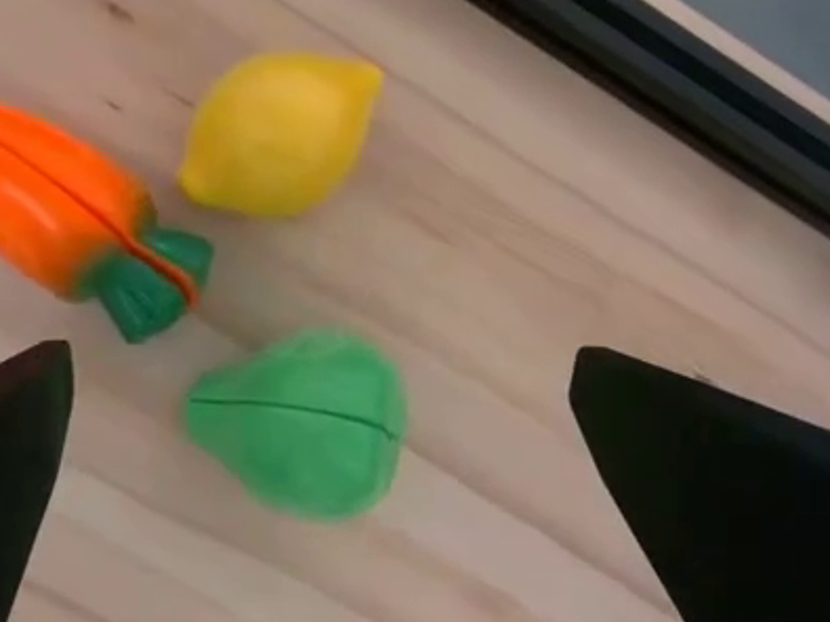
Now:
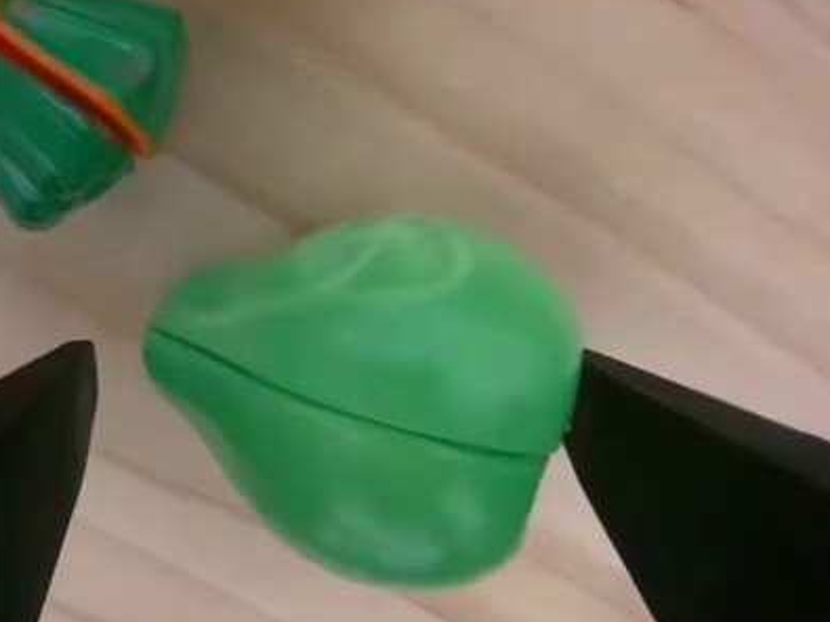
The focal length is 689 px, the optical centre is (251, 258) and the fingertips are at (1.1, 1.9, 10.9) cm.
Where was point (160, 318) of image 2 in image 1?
[194, 392]
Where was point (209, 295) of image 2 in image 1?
[220, 373]
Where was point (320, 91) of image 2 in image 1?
[271, 280]
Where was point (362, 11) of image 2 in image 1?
[293, 244]
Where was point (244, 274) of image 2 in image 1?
[236, 361]
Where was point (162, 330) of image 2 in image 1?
[196, 399]
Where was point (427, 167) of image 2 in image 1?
[327, 317]
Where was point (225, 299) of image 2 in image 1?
[229, 371]
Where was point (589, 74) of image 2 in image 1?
[406, 272]
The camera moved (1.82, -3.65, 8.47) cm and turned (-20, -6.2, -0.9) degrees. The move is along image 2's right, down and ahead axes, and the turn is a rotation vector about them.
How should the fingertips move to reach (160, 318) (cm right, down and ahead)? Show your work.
Match in image 1: (194, 392)
Lens distortion: small
Corrected for the turn = (194, 392) rotated by (20, 6.2, 0.9) degrees = (269, 148)
Disparity in y = 148 - 318 = -170 px
Pixels from centre = 148 - 258 = -110 px
Depth = (focal length * move down - pixels from centre * move ahead) / disparity = (689 * (-3.65) - (-110) * 8.47) / (-170) = (-2514.85 - (-931.7)) / (-170) = -1583.15 / (-170) = 9.3 cm
Right of the camera = (x - centre x) * depth / focal length = (160 - 251) * 9.3 / 689 = -1.2 cm
Down from the camera = (y - centre y) * depth / focal length = (318 - 258) * 9.3 / 689 = 0.8 cm
From the fingertips = (right, down, depth) - fingertips = (-1.2, 0.8, 9.3) - (1.1, 1.9, 10.9) = (-2.3, -1.1, -1.6) cm
Between the fingers? maybe
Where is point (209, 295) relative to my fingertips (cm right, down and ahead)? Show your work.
Match in image 1: (220, 373)
Lens distortion: small
Corrected for the turn = (220, 373) rotated by (20, 6.2, 0.9) degrees = (296, 130)
Disparity in y = 130 - 295 = -165 px
Pixels from centre = 130 - 258 = -128 px
Depth = (focal length * move down - pixels from centre * move ahead) / disparity = (689 * (-3.65) - (-128) * 8.47) / (-165) = (-2514.85 - (-1084.16)) / (-165) = -1430.69 / (-165) = 8.7 cm
Right of the camera = (x - centre x) * depth / focal length = (209 - 251) * 8.7 / 689 = -0.5 cm
Down from the camera = (y - centre y) * depth / focal length = (295 - 258) * 8.7 / 689 = 0.5 cm
From the fingertips = (right, down, depth) - fingertips = (-0.5, 0.5, 8.7) - (1.1, 1.9, 10.9) = (-1.6, -1.4, -2.2) cm
Between the fingers? no
